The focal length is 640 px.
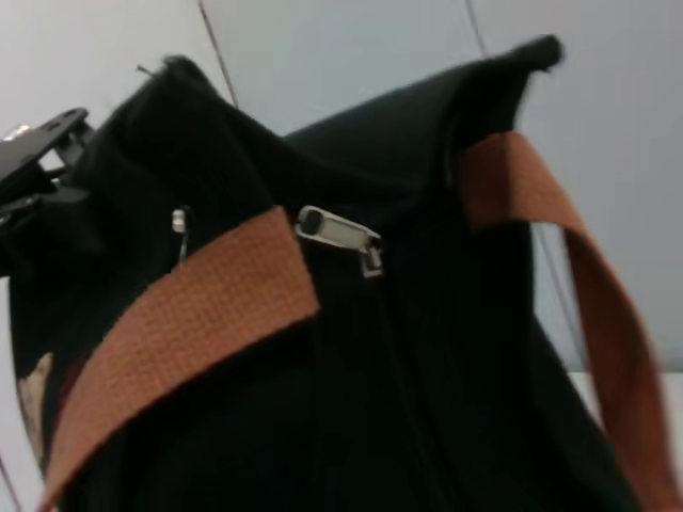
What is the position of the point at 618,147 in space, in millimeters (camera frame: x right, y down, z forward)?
(211, -86, 510)

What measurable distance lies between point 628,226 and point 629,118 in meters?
0.09

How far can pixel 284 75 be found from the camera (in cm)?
79.1

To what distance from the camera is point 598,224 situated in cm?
54.9

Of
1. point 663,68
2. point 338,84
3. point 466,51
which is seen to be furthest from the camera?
point 338,84

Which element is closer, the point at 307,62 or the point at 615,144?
the point at 615,144

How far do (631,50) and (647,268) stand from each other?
0.569ft

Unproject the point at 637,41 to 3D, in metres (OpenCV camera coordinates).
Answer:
(0.208, -0.156, 0.470)

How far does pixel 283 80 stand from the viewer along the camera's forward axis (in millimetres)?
794

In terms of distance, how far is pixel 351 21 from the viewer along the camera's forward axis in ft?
2.21

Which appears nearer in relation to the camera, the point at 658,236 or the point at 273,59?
the point at 658,236

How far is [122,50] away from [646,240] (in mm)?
628

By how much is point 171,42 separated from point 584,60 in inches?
21.04

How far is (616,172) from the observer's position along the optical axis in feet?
1.70

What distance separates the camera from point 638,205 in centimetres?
51.6

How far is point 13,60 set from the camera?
0.73 meters

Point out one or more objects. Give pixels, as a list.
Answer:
- zipper [344, 238]

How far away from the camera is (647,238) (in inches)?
20.54
